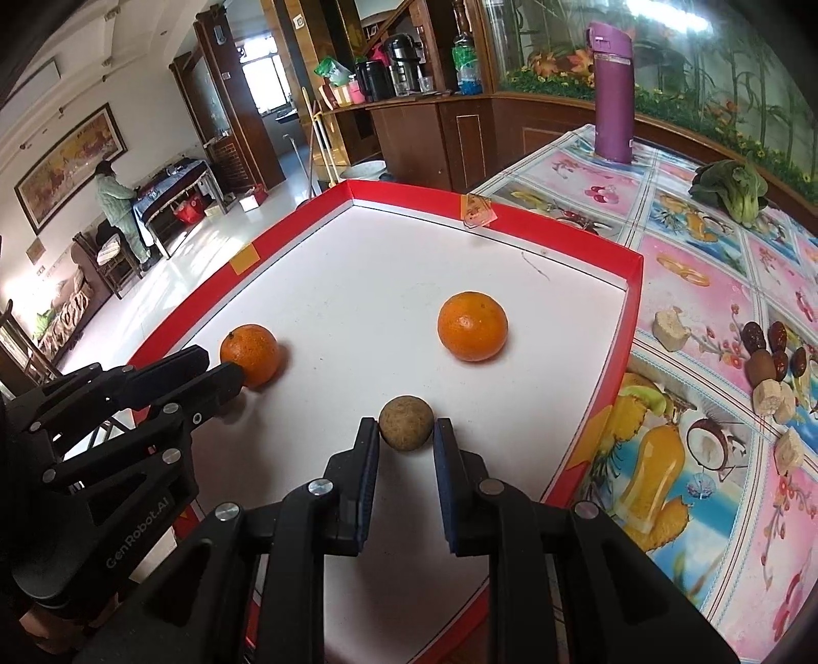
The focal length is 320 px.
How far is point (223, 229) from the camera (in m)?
2.54
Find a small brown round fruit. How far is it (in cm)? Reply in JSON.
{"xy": [407, 418], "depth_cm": 11.6}
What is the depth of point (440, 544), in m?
0.10
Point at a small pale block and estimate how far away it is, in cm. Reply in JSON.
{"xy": [668, 328], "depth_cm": 13.7}
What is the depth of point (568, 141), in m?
0.36
